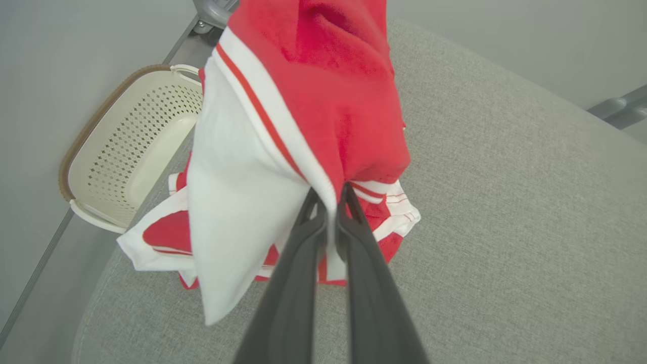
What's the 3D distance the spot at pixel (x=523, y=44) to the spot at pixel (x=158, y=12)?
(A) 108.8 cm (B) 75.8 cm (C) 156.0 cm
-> B
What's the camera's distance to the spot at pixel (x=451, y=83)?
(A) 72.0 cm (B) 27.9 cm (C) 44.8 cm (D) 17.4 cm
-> B
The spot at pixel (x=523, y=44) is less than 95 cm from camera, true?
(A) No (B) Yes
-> B
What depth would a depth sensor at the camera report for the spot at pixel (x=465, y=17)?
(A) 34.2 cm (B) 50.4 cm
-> B
